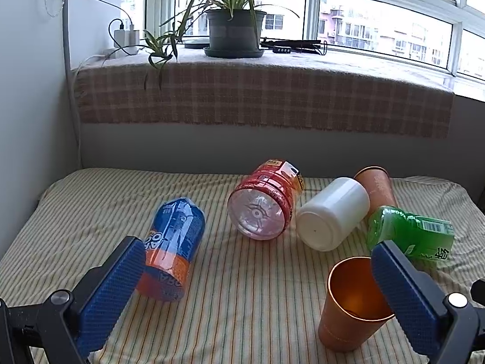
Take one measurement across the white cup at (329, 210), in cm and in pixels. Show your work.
Physical size ≈ 6.6 cm
Endpoints: (314, 195), (351, 232)
Apparent size = sqrt((351 - 314)^2 + (232 - 195)^2) = 52 px
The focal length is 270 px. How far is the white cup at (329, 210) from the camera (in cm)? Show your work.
Distance = focal length * physical size / apparent size = 270 * 6.6 / 52 = 34.3 cm
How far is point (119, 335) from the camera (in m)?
0.212
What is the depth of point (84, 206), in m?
0.387
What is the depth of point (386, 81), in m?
0.532
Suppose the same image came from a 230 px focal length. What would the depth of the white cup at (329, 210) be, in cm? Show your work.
Distance = focal length * physical size / apparent size = 230 * 6.6 / 52 = 29.2 cm
